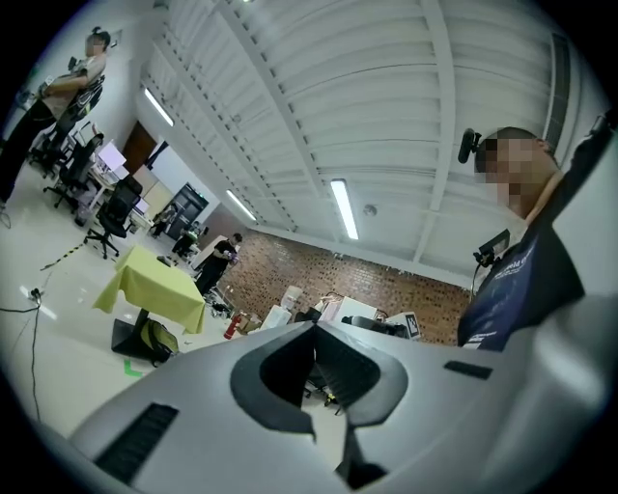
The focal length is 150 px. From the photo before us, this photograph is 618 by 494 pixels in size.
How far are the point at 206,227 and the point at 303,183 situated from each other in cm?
634.3

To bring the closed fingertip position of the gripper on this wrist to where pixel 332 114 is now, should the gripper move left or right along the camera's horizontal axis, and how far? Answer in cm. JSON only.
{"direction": "right", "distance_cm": 22.6}

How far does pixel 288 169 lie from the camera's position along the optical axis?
2.412m

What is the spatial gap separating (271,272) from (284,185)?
2.131 m

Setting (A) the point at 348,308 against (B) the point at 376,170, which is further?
(A) the point at 348,308

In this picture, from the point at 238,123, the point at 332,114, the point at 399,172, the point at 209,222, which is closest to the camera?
the point at 332,114

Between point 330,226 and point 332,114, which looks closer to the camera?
point 332,114

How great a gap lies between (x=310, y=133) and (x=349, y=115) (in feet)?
1.944

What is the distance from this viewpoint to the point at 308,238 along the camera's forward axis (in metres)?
3.801

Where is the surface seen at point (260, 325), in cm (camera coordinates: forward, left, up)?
(269.3, 106.1, -158.5)

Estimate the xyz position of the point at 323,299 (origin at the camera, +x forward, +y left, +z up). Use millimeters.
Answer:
(2283, -190, -831)

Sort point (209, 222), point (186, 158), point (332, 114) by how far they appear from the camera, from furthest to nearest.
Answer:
point (209, 222), point (186, 158), point (332, 114)

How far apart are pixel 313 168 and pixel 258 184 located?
153.8 cm

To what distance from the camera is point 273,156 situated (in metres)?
2.289

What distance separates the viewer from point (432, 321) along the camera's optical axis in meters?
1.825

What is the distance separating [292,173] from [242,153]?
3.844 ft

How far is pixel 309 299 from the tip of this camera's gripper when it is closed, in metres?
2.935

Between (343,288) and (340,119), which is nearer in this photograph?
(340,119)

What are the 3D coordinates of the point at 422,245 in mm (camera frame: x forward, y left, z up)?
(2045, -1787, 45)

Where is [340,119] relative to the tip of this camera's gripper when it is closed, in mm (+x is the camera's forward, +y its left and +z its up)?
(1225, -314, 1535)

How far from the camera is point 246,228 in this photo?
17.697 feet

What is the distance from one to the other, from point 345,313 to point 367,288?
28.93 inches

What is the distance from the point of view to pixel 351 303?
7.056 feet

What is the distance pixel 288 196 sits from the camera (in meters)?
3.134

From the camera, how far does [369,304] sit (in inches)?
94.21

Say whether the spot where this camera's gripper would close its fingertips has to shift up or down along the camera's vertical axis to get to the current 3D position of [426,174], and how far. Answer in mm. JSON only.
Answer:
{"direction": "up", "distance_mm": 929}

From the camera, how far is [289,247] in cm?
392.1
